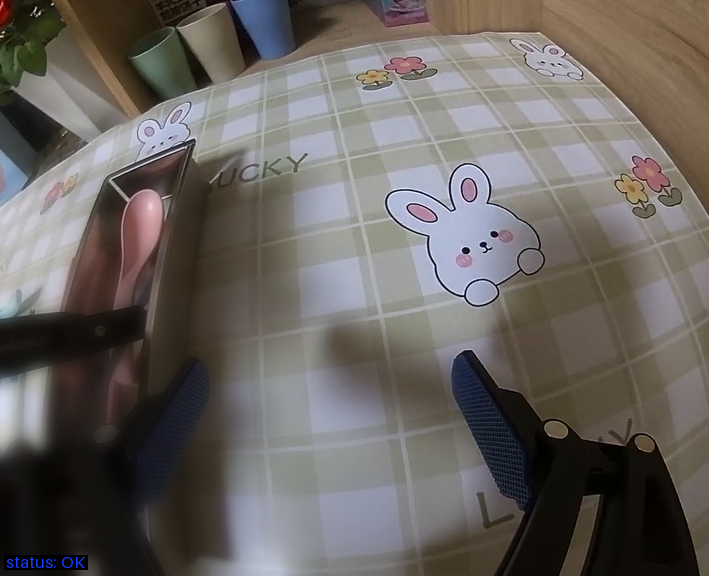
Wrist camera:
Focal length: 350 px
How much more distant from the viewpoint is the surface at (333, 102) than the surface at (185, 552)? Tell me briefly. Approximately 0.149 m.
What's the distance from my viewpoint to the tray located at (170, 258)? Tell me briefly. Approximately 0.182 m.
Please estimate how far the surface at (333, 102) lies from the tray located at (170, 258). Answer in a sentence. That's roughly 0.198 m.
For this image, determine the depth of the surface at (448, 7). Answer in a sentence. Its depth is about 0.311 m.
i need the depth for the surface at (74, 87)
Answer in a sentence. The camera is 0.278 m from the surface at (74, 87).
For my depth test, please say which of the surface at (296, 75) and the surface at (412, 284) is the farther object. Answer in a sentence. The surface at (296, 75) is further away.
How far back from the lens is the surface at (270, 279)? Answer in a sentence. The depth is 0.201 m.
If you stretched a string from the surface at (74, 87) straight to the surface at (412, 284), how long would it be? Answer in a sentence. It's about 0.470 m.
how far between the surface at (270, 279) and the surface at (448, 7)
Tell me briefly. Close to 0.391 m.
